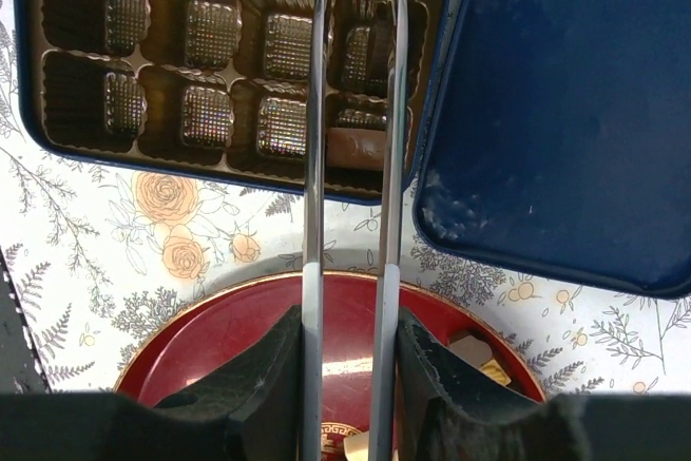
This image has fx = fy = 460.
[request] Would turning the camera right reduce the error in centring the tray at (x=162, y=81)?
[1] no
[2] yes
[reply] 1
[request] Sharing only one half of the picture, right or left, which half would mostly show the tray at (x=162, y=81)?
[1] left
[2] right
[reply] 1
